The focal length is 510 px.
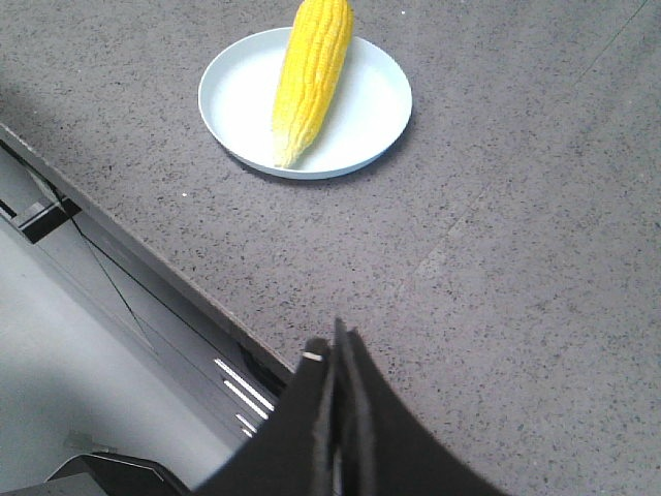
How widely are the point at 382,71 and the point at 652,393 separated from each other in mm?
331

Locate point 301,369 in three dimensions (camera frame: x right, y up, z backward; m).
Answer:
(-0.005, -0.025, -0.097)

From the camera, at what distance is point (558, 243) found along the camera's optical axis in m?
0.390

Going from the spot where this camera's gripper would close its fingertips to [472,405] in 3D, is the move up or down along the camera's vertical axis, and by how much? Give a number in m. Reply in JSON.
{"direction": "down", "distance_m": 0.074}

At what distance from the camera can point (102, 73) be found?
0.470 m

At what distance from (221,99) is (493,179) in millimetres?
244

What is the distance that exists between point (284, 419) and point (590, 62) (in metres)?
0.552

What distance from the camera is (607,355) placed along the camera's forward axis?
34.2 centimetres

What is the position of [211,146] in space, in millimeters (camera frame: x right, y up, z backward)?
(-97, 75, -428)

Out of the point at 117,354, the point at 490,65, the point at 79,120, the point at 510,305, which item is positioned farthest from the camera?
the point at 117,354

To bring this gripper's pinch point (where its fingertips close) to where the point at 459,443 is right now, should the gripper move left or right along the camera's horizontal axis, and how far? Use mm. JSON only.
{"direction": "right", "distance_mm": 76}

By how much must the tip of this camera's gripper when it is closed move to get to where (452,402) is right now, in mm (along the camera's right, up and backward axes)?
(75, -72, -203)

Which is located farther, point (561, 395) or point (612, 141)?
point (612, 141)

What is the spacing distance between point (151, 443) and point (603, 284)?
0.991 metres

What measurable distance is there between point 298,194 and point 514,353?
19.5cm

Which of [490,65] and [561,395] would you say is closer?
[561,395]

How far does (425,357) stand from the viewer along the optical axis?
0.335m

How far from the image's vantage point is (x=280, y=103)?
0.406 meters

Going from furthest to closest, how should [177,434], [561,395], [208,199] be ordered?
[177,434]
[208,199]
[561,395]

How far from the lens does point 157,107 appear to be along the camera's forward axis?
0.449 m

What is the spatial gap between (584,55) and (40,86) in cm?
52.3

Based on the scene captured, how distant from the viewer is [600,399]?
0.325 meters

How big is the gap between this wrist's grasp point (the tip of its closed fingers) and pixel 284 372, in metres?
0.232

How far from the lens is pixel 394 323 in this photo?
34.7 cm

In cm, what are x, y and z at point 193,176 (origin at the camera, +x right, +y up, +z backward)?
(-10.7, 4.8, -40.9)

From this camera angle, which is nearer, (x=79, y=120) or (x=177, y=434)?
(x=79, y=120)

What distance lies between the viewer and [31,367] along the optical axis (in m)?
1.158
